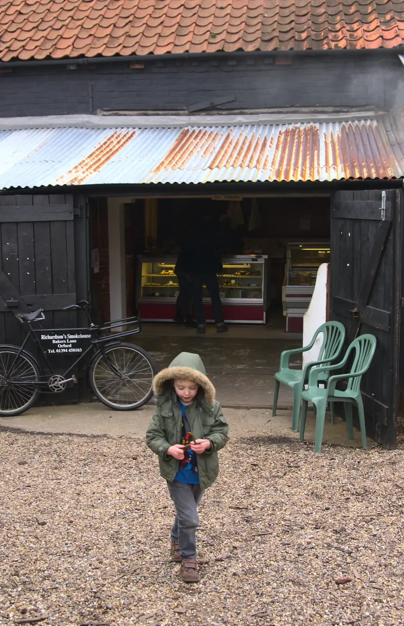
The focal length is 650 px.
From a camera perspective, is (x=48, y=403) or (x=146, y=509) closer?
(x=146, y=509)

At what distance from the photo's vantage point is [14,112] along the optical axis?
9203 millimetres

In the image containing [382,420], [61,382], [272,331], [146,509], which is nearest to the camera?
[146,509]

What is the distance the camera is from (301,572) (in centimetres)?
400

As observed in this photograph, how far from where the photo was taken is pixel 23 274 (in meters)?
7.56

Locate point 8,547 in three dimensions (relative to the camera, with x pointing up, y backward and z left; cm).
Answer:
(-157, -434, 130)

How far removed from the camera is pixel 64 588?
12.6ft

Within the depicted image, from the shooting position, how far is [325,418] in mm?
7113

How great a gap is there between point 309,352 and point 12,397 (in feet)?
11.4

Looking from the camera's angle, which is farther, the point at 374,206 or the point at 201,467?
the point at 374,206

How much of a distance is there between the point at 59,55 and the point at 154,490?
253 inches

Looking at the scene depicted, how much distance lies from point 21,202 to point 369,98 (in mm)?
4634

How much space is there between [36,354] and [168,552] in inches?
154

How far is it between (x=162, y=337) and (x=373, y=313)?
18.6ft

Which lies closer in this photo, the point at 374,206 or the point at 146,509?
the point at 146,509

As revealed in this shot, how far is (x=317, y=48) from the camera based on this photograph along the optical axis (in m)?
8.50

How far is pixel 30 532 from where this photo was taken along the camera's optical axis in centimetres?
456

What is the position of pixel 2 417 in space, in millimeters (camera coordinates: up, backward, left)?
(-1177, -7320, 2247)

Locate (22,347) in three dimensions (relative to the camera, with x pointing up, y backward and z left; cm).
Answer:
(-38, -715, 197)

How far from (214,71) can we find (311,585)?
701 cm

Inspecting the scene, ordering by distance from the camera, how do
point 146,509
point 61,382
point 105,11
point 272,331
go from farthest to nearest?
point 272,331 > point 105,11 > point 61,382 > point 146,509

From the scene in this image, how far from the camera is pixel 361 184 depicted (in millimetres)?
7320

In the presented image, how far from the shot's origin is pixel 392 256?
19.4 ft
